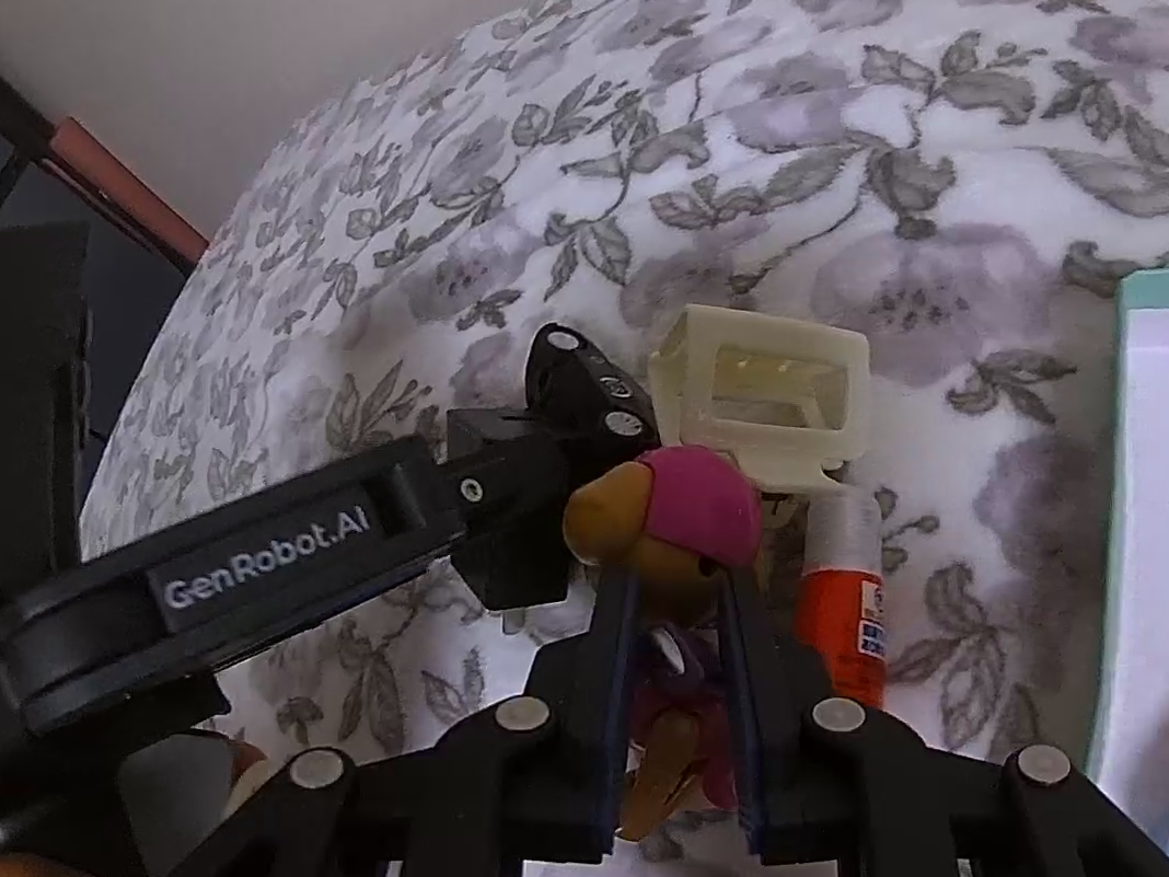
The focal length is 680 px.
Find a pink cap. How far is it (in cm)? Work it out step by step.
Pixel: (703, 508)
Edges: (646, 511), (758, 501)
Span in the image = √((758 − 646)² + (511 − 501)²) = 112 px
Actual span ≈ 2.3 cm
Distance from the camera = focal length × actual span / span in the image = 680 × 2.3 / 112 = 14.0 cm
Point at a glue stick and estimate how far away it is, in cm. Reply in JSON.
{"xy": [836, 622], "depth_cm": 13.7}
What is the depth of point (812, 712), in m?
0.08
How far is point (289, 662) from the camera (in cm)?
24.5
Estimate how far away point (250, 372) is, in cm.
39.5
